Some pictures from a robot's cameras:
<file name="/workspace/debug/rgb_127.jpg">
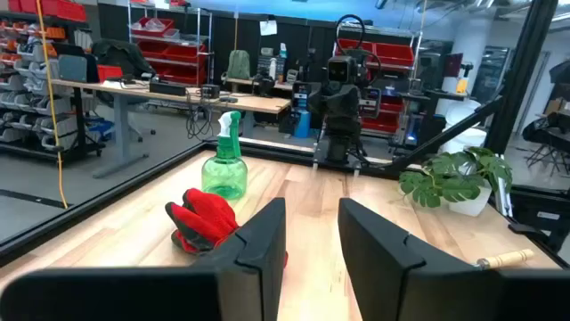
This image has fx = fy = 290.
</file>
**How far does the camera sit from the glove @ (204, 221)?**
0.36 m.

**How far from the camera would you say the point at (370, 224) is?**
0.08 m.

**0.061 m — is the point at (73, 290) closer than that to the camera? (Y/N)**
Y.

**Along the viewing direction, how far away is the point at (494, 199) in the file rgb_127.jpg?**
0.67 m.

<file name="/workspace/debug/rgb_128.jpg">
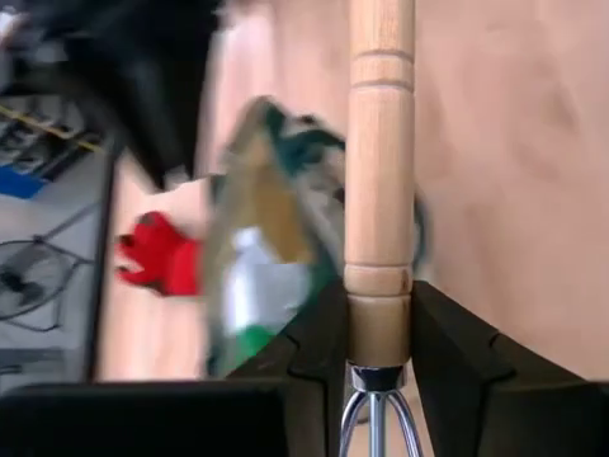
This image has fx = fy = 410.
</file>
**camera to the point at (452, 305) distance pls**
0.09 m.

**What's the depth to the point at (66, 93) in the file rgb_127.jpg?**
2.55 m.

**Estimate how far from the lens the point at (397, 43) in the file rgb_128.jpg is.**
0.10 m.

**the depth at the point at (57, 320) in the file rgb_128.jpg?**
2.79 m.

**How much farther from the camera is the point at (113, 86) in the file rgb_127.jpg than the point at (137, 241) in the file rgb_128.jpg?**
1.74 m.

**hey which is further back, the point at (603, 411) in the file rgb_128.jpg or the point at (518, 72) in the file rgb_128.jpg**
The point at (518, 72) in the file rgb_128.jpg.

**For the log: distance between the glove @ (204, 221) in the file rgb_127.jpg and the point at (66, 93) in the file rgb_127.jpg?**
2.96 m.

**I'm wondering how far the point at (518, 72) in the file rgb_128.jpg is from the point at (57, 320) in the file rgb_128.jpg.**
3.12 m.

